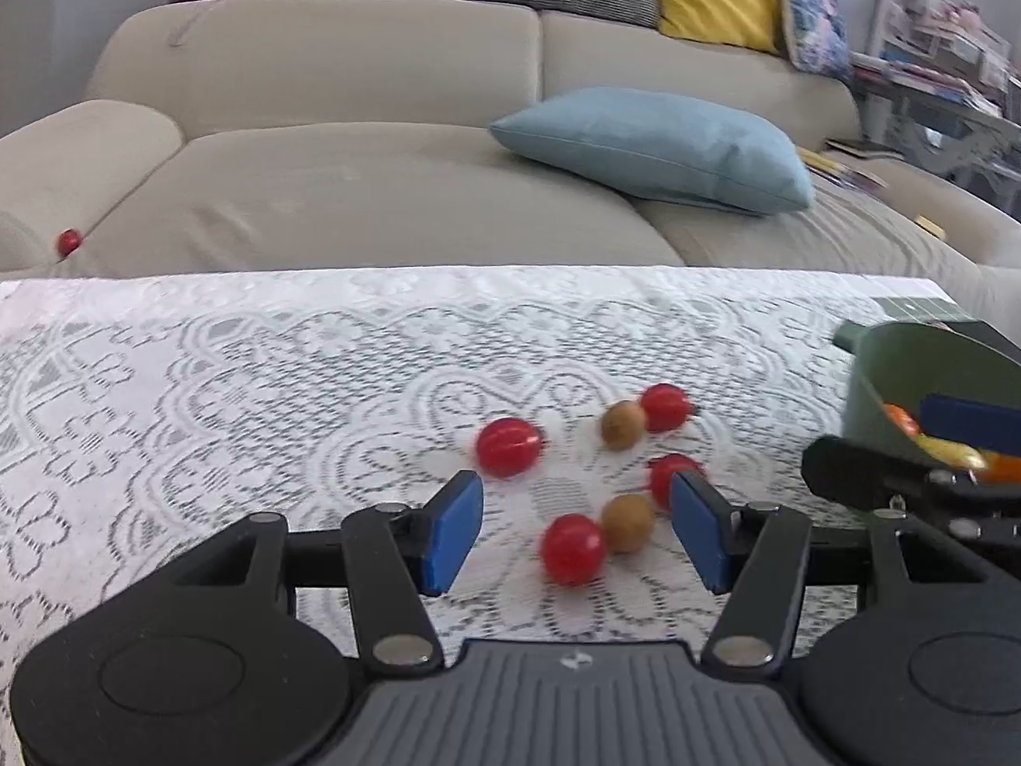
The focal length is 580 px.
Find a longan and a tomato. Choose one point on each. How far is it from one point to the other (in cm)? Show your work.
Longan: at (628, 523), depth: about 25.0 cm
Tomato: at (572, 549), depth: about 22.9 cm
Gap across the image: about 2.5 cm
Depth gap = 25.0 - 22.9 = 2.1 cm
Total distance = sqrt(gap across the image^2 + depth gap^2) = sqrt(2.5^2 + 2.1^2) = 3.3 cm
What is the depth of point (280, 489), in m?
0.25
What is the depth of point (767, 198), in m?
0.73
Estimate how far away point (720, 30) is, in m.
1.26
